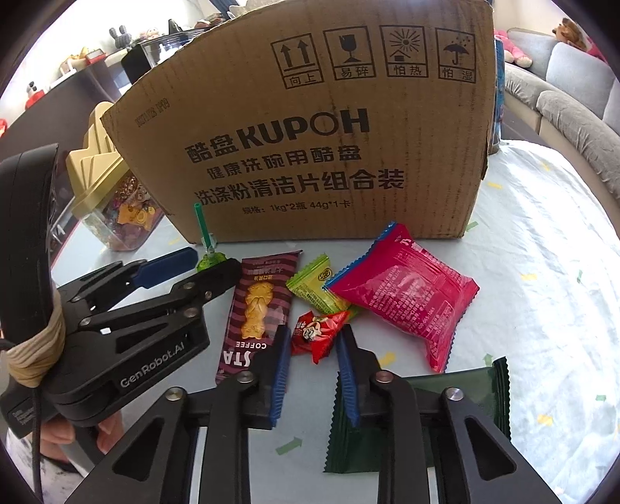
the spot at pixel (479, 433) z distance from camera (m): 0.047
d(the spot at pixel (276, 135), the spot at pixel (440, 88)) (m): 0.079
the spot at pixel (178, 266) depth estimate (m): 0.160
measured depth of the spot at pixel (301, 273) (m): 0.146
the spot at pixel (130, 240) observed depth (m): 0.235
